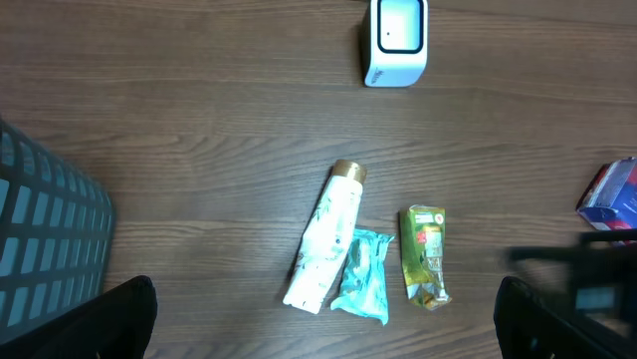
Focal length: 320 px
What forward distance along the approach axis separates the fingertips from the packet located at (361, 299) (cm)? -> 24.2 centimeters.
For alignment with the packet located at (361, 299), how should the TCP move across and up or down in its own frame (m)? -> 0.054 meters right, then 0.256 meters down.
